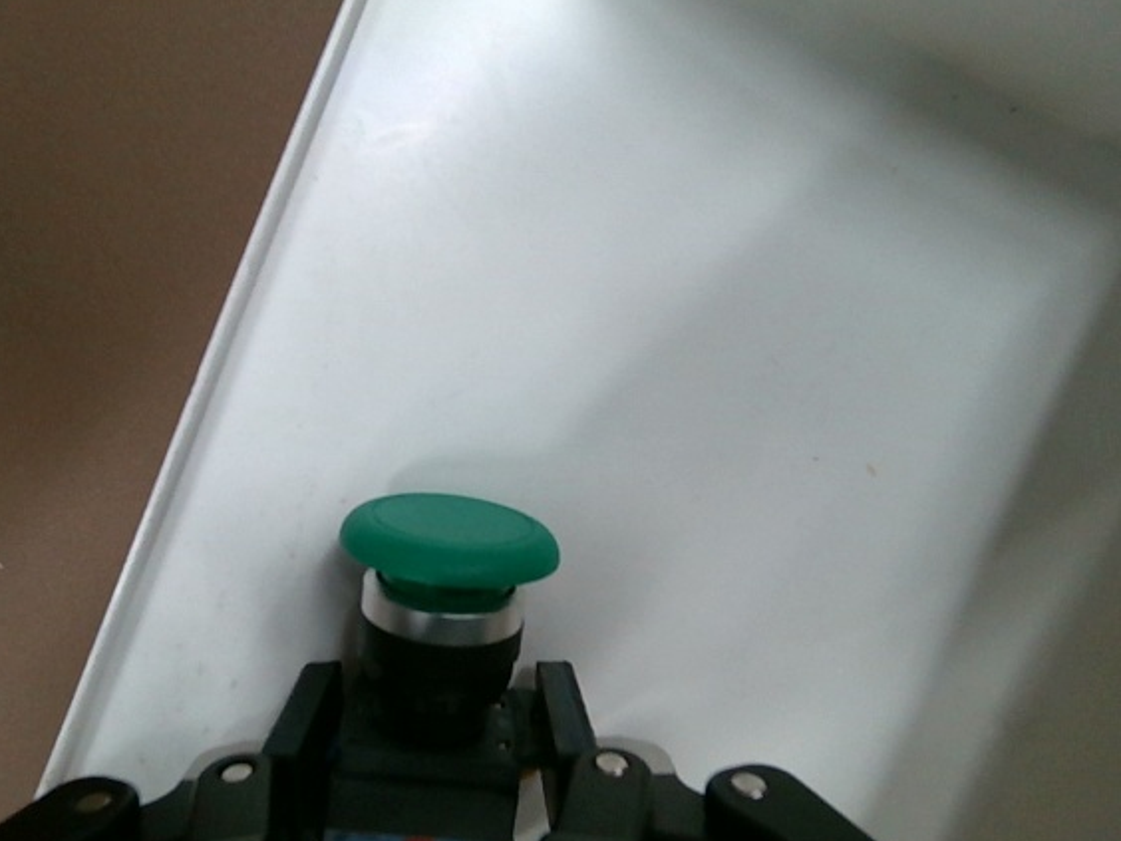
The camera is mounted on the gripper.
* **the green-capped button located at (448, 551) overall length (cm):** 4.1
